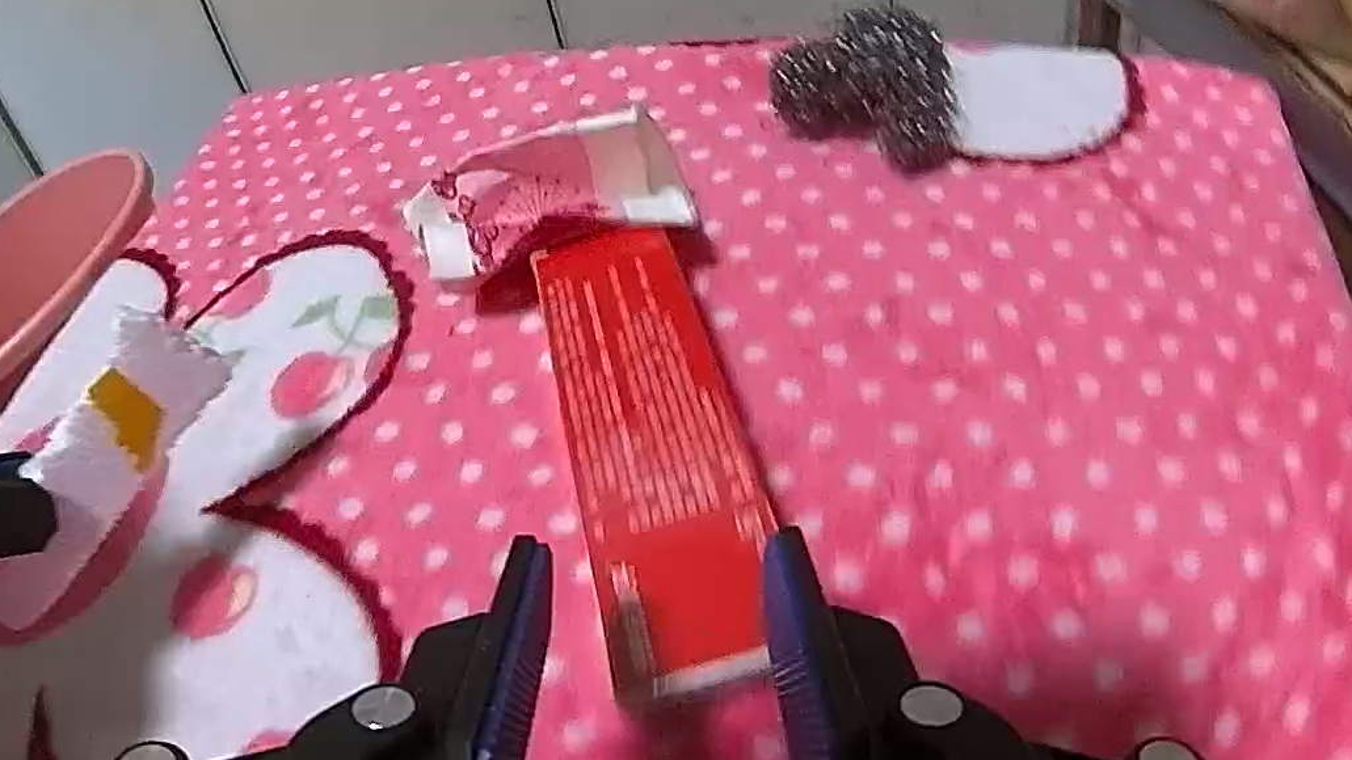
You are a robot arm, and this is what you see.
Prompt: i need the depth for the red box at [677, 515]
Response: Somewhere near 17 centimetres.

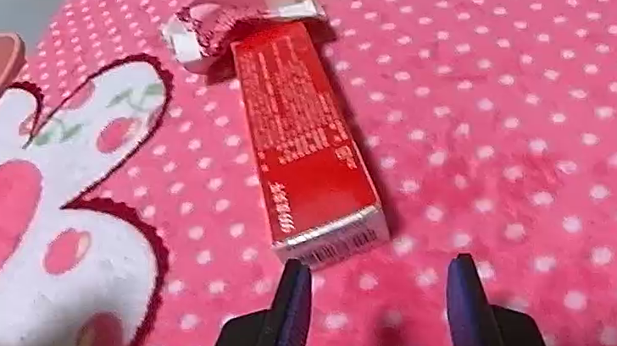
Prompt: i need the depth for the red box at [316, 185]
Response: Somewhere near 19 centimetres.

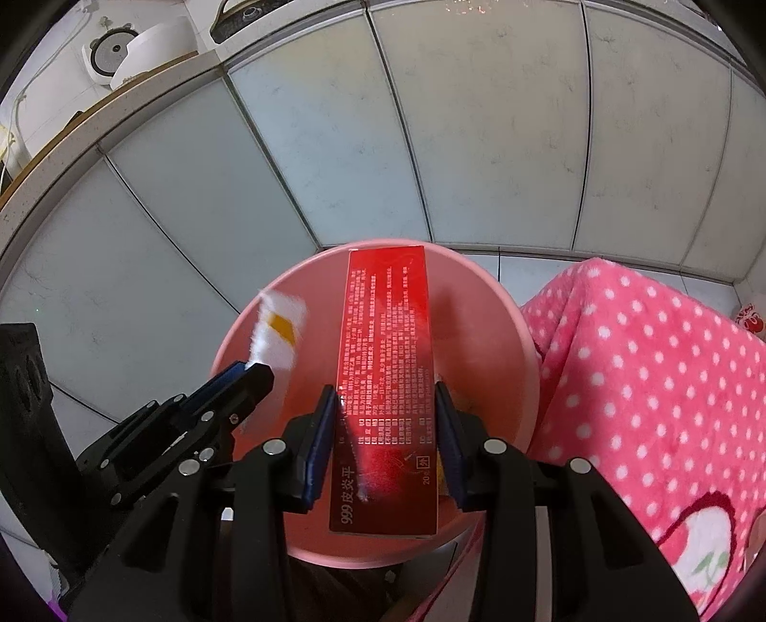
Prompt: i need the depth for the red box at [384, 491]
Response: Somewhere near 9 centimetres.

